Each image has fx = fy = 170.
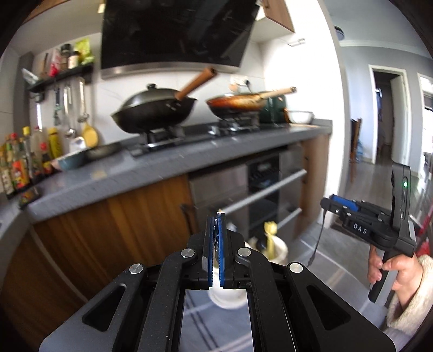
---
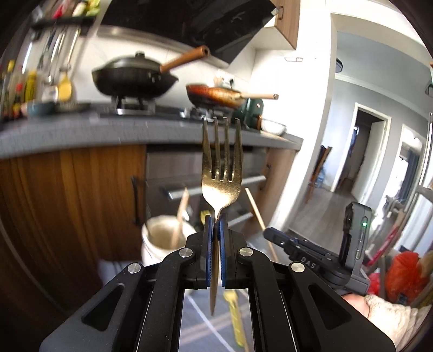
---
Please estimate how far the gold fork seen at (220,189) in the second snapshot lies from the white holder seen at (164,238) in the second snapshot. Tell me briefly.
Looks like 0.188 m.
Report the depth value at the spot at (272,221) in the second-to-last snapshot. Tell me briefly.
Roughly 0.717 m from the viewpoint.
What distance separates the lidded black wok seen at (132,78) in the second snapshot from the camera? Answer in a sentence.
It's 0.391 m away.
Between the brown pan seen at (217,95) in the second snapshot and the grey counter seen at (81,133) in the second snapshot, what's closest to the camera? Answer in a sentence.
Pretty sure it's the grey counter.
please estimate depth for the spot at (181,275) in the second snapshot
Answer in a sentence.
It's roughly 0.067 m from the lens.
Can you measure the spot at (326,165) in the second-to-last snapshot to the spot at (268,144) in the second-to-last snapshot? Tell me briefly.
Around 0.747 m, point to point.
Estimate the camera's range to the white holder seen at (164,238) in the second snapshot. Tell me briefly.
0.260 m from the camera.
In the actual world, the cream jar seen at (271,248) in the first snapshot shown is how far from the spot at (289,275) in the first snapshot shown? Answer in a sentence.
They're about 0.288 m apart.
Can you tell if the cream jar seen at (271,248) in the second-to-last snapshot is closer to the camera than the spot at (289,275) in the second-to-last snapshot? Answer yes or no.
no
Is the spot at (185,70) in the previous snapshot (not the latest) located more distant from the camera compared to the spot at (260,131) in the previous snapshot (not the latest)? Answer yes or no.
yes
